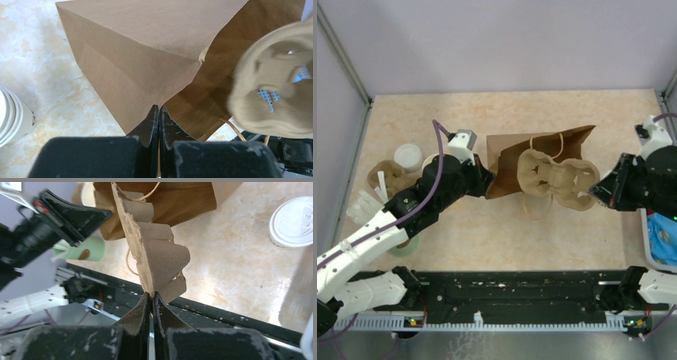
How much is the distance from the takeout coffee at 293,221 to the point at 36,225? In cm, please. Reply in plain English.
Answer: I'd say 45.5 centimeters.
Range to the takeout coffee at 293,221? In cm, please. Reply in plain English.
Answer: It's about 28.4 centimeters away.
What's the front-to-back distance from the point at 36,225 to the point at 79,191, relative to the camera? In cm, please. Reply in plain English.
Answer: Just about 38.5 centimeters.
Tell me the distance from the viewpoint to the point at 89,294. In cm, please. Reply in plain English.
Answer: Roughly 62.0 centimeters.
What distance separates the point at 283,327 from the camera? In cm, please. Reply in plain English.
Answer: About 38.4 centimeters from the camera.
